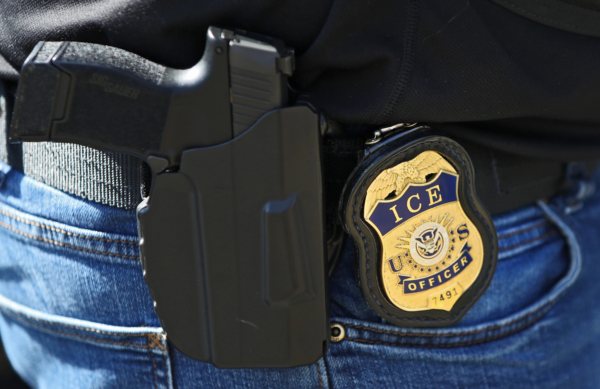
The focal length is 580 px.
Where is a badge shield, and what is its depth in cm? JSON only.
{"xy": [419, 229], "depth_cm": 24.3}
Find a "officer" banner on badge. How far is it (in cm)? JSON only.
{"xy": [438, 275], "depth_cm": 24.9}
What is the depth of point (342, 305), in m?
0.250
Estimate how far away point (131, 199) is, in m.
0.238
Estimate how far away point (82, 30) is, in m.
0.231
